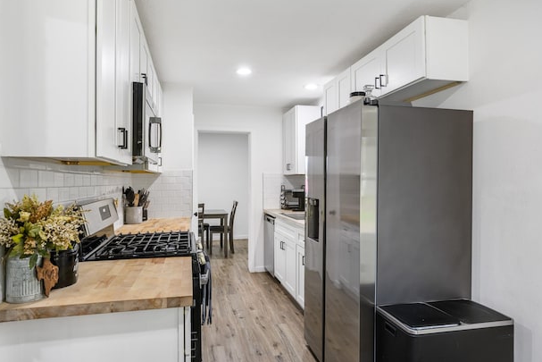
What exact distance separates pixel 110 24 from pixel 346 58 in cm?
207

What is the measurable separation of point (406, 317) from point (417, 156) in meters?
0.83

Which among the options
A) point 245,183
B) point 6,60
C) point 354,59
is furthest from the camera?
point 245,183

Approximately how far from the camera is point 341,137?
1.98 meters

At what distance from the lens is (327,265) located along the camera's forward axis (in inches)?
85.6

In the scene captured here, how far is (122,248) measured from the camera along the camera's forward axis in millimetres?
1893

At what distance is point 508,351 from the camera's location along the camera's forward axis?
5.28 ft

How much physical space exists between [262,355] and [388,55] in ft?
7.55

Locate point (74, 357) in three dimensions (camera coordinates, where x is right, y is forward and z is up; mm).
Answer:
(-687, 1139, -615)

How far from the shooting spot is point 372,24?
7.40 feet

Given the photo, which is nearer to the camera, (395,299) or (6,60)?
(6,60)

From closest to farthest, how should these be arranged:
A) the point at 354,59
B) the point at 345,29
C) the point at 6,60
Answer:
the point at 6,60, the point at 345,29, the point at 354,59

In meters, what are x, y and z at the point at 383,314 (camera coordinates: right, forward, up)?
(0.58, 1.70, -0.68)

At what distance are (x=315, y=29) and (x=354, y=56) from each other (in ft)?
2.10

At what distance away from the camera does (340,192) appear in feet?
6.47

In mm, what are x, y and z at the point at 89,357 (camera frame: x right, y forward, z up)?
(-640, 1150, -621)

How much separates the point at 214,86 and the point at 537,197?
3.06m

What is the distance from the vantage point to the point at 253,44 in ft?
8.52

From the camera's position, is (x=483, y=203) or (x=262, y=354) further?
(x=262, y=354)

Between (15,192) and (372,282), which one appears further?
(372,282)

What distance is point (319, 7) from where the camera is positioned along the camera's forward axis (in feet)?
6.74

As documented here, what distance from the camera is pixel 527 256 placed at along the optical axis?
1.60 metres

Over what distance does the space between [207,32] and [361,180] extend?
155 cm
